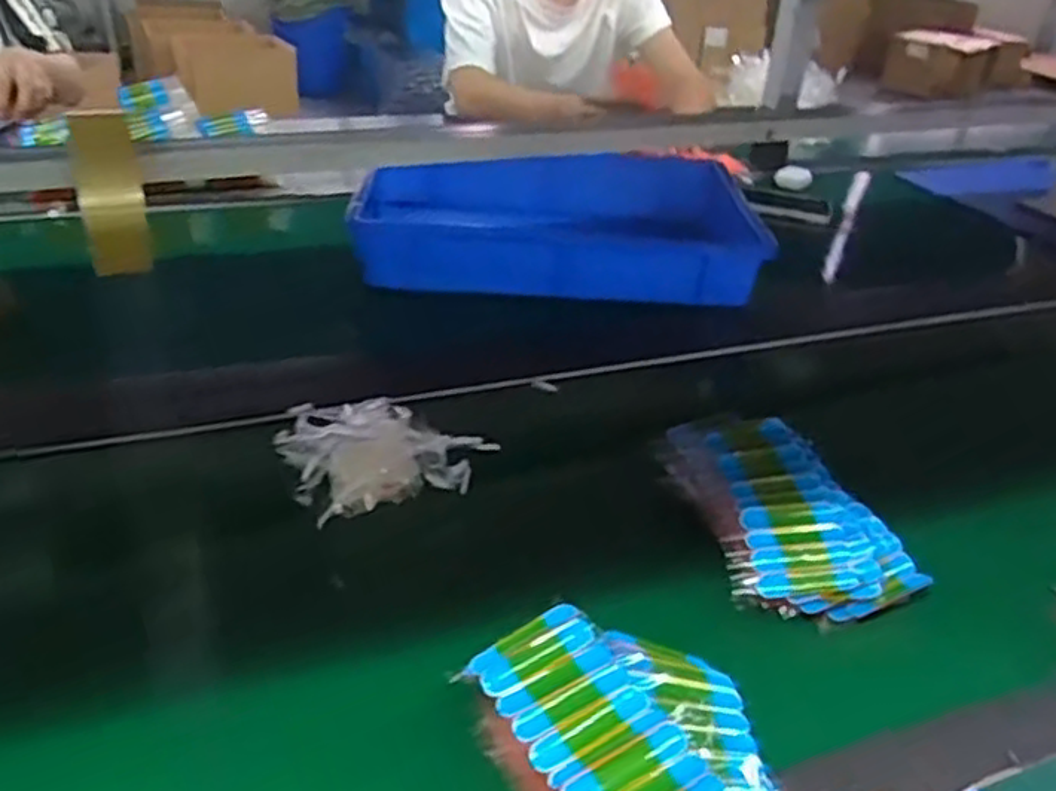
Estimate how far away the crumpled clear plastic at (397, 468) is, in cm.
62.3
